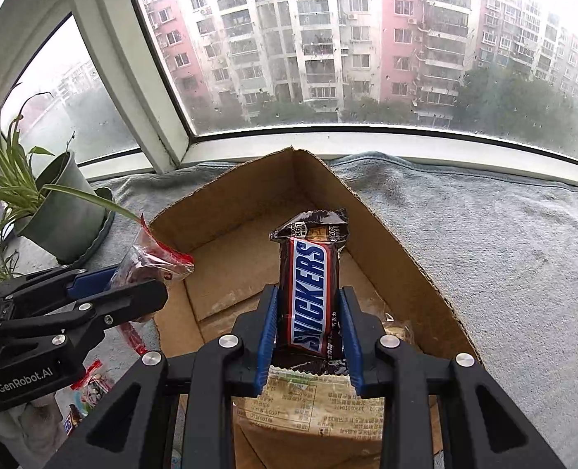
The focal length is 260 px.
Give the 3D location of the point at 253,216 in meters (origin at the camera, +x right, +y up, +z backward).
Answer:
(-0.036, 0.018, -0.261)

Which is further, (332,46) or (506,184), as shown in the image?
(506,184)

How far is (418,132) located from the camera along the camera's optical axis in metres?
0.271

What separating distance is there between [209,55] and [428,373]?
33.2 centimetres

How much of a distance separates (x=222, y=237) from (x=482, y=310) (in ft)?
0.861

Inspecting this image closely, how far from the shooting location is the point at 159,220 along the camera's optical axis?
0.696ft

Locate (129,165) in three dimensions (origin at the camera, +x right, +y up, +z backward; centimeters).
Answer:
(-27.4, 11.4, -36.2)

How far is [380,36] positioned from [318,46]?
0.067 meters

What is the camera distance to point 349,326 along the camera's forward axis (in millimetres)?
88

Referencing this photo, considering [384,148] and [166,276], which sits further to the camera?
[384,148]

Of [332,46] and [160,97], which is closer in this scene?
[332,46]

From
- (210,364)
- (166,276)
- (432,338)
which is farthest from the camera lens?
(432,338)

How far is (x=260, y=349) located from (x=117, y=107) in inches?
12.26

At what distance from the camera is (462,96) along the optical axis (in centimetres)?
21.5

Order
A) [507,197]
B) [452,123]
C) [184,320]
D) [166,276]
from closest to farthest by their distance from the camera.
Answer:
[166,276] → [184,320] → [507,197] → [452,123]

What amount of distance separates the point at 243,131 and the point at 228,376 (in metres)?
0.313

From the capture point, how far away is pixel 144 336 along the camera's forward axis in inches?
8.44

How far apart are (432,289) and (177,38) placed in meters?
0.349

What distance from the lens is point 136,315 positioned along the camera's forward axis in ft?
0.351

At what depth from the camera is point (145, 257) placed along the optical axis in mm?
121

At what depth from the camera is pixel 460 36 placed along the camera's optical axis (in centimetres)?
15.5

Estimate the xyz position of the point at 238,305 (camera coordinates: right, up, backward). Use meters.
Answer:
(-0.045, -0.062, -0.215)

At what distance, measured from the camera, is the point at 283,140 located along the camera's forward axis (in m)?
0.306
